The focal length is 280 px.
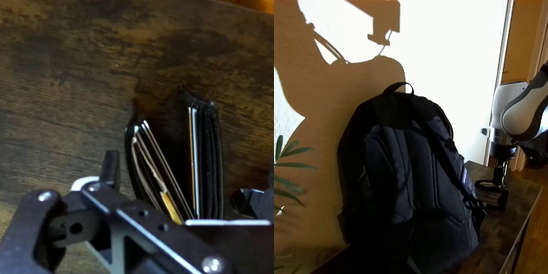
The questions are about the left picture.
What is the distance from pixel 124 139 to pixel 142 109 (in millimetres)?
32

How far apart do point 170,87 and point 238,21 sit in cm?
7.4

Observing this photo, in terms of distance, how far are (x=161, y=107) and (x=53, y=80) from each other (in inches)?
3.78

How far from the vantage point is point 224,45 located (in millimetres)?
228

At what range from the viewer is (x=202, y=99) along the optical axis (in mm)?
237

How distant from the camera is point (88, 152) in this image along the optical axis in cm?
25.9

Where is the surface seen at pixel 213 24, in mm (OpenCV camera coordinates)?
(62, -91, 223)

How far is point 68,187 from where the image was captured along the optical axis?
0.270 m

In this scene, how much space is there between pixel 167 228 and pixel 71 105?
184 millimetres

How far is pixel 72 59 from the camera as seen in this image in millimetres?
235

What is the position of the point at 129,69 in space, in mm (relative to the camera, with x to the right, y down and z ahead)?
(-6, -57, 236)

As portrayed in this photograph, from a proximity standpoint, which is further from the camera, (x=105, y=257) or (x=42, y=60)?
(x=42, y=60)

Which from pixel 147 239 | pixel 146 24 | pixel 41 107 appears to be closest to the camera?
pixel 147 239

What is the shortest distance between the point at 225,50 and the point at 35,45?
156mm

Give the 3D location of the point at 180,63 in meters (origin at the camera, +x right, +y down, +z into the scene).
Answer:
(0.036, -0.061, 0.234)

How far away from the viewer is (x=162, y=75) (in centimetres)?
23.7

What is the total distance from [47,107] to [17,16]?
0.075 meters

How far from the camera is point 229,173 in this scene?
0.860 feet

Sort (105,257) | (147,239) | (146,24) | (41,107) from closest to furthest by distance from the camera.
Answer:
(147,239) < (105,257) < (146,24) < (41,107)

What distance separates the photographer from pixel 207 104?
0.223 metres

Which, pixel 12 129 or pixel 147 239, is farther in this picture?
pixel 12 129

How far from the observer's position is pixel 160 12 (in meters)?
0.222

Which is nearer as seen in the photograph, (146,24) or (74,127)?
(146,24)
